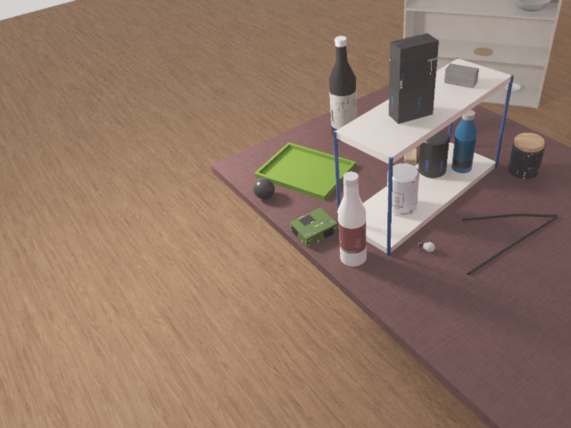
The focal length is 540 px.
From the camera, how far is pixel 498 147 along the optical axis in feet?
4.543

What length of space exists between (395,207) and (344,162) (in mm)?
276

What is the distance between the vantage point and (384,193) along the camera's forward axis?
136.7 cm

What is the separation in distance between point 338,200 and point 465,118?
0.381 metres

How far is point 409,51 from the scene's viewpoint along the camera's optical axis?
1.043m

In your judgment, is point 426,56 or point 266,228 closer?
point 426,56

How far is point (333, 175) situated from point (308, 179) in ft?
0.229

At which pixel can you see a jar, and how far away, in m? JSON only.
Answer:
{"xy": [526, 155], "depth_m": 1.325}

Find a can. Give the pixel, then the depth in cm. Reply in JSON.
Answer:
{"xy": [404, 189], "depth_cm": 123.6}

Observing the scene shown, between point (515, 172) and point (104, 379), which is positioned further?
point (104, 379)

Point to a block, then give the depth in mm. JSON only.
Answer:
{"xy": [461, 75], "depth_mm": 1222}

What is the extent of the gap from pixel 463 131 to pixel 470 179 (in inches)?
5.22

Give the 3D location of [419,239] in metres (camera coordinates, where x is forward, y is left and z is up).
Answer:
(1.251, -0.316, -0.060)

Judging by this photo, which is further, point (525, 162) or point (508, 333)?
point (525, 162)

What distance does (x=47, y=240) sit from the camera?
2.445 metres

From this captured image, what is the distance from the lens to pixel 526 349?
995 millimetres

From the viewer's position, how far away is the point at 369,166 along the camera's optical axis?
4.891 ft

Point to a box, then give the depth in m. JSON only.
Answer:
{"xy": [412, 78], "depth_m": 1.083}

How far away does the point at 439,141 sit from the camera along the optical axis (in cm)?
132.7

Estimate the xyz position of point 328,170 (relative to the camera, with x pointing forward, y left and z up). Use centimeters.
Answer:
(149.0, -12.1, 12.0)

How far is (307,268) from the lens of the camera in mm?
2138
